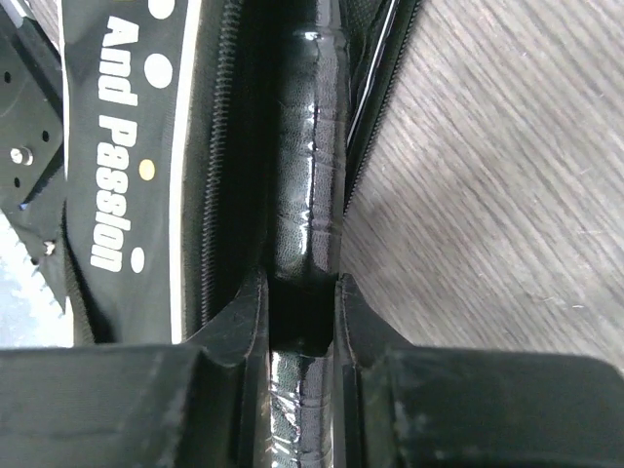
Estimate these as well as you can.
> Is the distance from the camera to the spot at pixel 346,102 smaller than the distance from the camera to the spot at pixel 43,64? True or false?
true
> Is the distance from the camera to the spot at pixel 97,160 smaller than the distance from the camera to the spot at pixel 485,337? True or false?
false
> What distance is there between the spot at pixel 43,64 and the spot at pixel 527,112? Reply in plain English.
Roughly 23.0 centimeters in a straight line.
> Can you tell how far the spot at pixel 219,255 is from the camera? Reply in plain English.
13.0 centimeters or so.
